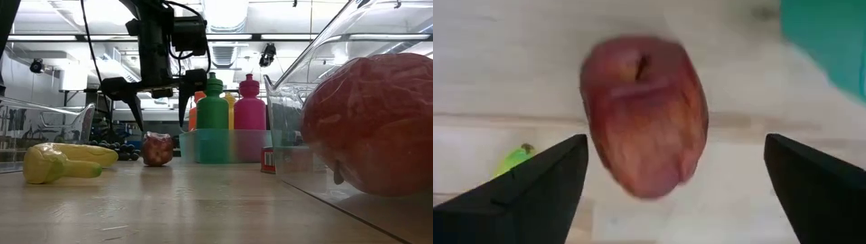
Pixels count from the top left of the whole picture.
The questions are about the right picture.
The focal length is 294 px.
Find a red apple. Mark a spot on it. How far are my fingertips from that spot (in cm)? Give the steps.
Where the fingertips would meet: at (678, 144), depth ≈ 11.0 cm
Red apple: at (645, 113), depth ≈ 11.7 cm
Forward = object depth - fingertip depth = 11.7 - 11.0 = 0.7 cm
Right of the fingertips ≈ -1.3 cm
Down from the fingertips ≈ -1.1 cm
Total distance = sqrt(forward^2 + right^2 + down^2) = sqrt(0.7^2 + (-1.3)^2 + (-1.1)^2) = 1.8 cm
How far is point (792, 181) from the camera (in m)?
0.09
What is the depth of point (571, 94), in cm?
16.7
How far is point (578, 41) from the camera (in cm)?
15.6
